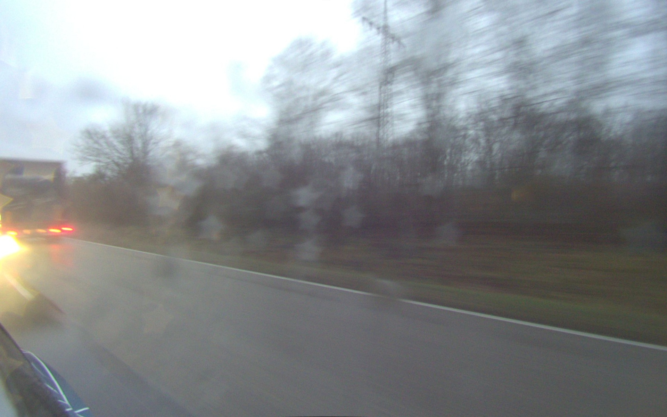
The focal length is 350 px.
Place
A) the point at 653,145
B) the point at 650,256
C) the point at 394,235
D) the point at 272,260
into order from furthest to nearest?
1. the point at 272,260
2. the point at 394,235
3. the point at 653,145
4. the point at 650,256

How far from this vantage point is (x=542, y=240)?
25.9ft

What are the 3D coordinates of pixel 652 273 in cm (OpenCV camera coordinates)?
(573, 114, 613)

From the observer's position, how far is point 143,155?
98.8 ft

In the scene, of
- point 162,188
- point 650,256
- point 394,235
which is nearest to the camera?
point 650,256

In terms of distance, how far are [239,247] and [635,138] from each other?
1276 cm

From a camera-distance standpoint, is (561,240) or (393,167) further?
(393,167)

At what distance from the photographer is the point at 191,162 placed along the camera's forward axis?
2157cm

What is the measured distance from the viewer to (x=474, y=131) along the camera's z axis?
917 centimetres

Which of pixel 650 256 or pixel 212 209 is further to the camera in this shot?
pixel 212 209

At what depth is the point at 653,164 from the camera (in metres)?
7.06

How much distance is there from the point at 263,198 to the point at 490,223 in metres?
9.31

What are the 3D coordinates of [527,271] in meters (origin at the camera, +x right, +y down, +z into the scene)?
(4.14, 1.30, 7.20)

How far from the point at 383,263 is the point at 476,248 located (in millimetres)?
2297

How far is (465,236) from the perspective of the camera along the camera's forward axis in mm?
9065

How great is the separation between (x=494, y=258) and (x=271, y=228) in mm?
9026

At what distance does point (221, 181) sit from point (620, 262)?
17.4 m

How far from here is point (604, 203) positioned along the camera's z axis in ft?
24.2

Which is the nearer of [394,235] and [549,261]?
[549,261]

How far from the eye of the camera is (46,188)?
15602 mm

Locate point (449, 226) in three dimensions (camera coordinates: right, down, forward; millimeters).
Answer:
(3347, 525, 9594)

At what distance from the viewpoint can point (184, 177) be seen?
21296 millimetres

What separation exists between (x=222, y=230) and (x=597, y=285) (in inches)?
565
